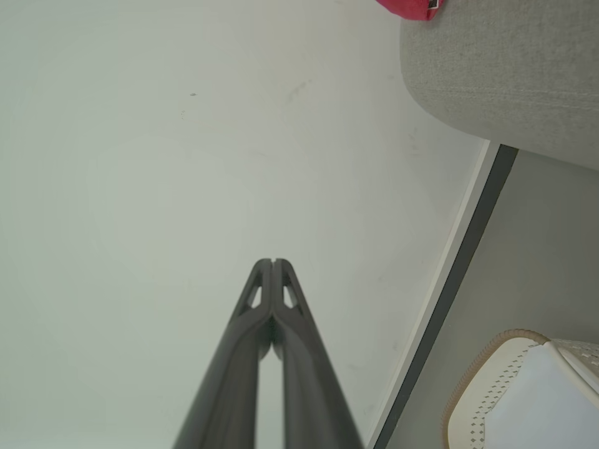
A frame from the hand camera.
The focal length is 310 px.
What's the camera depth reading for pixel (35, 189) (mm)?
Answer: Approximately 505 mm.
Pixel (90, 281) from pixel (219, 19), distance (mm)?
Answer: I get 544 mm.
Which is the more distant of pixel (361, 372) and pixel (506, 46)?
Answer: Pixel (361, 372) sits farther back.
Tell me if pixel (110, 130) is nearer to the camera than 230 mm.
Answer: nope
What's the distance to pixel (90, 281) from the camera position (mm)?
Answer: Close to 587 mm.
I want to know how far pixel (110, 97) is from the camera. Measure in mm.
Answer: Roughly 475 mm from the viewpoint.
